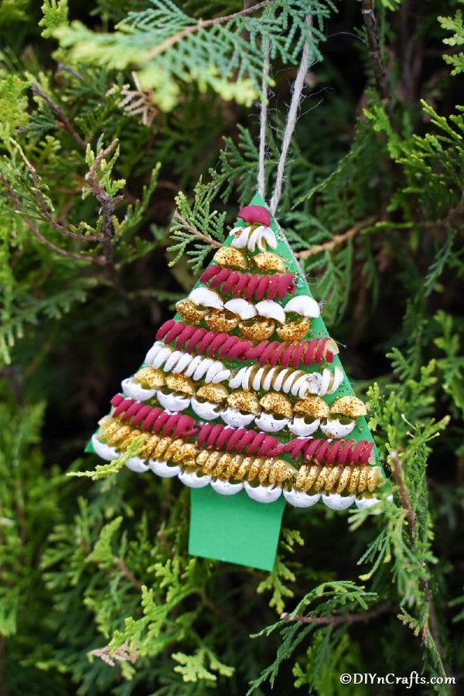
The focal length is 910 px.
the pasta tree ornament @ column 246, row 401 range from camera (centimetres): 37.1
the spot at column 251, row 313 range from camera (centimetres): 36.9
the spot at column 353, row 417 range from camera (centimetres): 36.6
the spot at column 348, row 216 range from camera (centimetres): 45.5
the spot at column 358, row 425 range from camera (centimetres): 36.7
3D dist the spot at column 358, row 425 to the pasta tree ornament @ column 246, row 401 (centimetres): 4.6
